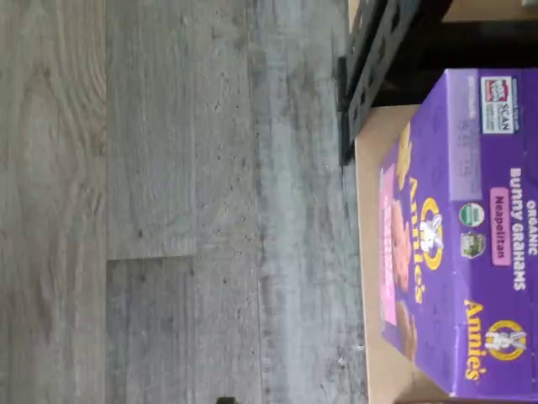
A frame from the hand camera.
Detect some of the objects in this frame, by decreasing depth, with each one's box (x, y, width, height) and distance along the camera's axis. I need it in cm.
1. black metal shelf: [336, 0, 202, 164], 26.4 cm
2. purple cracker box: [379, 69, 159, 332], 21.3 cm

